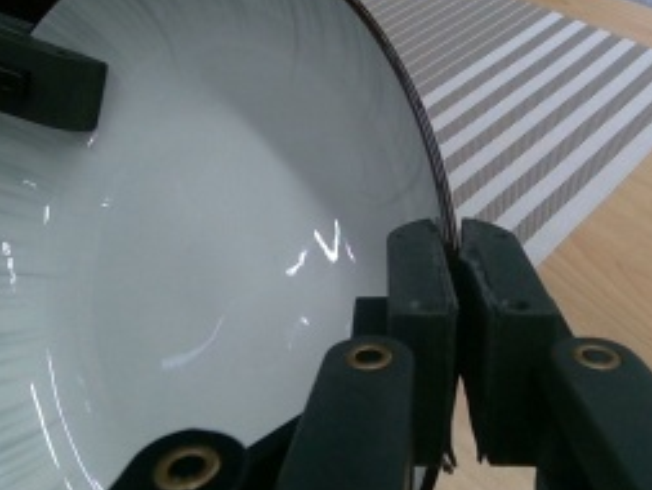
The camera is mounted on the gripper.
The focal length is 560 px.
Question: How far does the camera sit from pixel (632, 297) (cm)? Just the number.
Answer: 26.9

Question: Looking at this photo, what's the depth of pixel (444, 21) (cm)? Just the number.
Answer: 46.3

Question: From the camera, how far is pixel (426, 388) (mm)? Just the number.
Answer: 73

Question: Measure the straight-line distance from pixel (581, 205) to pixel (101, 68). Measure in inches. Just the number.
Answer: 10.2

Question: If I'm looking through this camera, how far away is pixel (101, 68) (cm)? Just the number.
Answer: 17.4

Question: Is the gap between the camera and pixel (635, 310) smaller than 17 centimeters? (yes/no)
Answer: No

